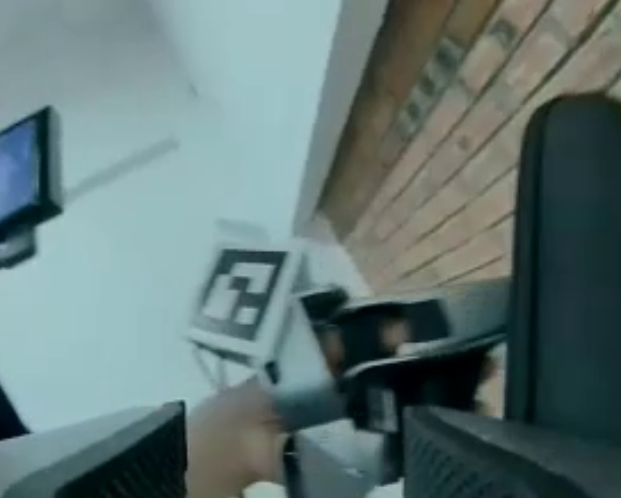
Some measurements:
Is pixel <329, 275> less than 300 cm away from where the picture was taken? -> yes
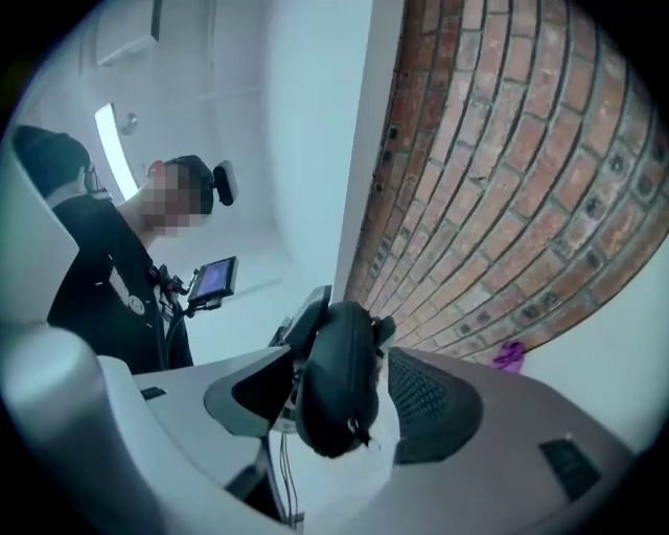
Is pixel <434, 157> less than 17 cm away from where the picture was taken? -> no
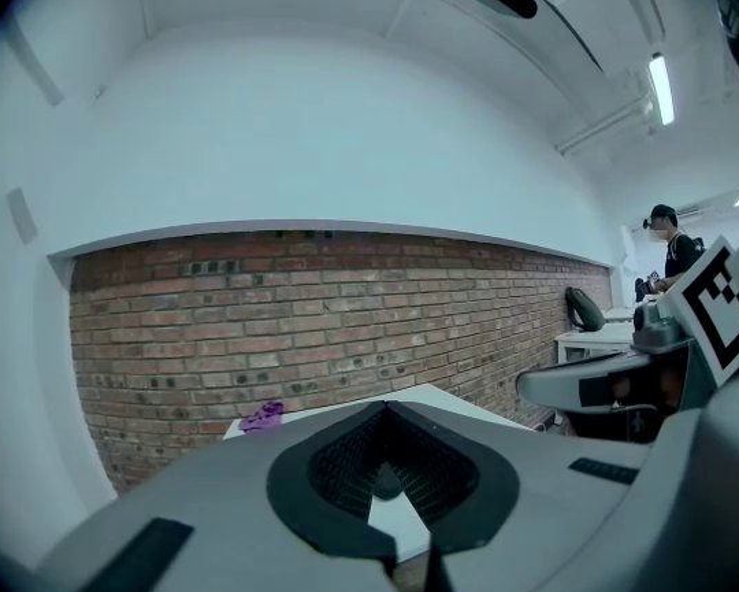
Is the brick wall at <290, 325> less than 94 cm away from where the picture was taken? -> yes
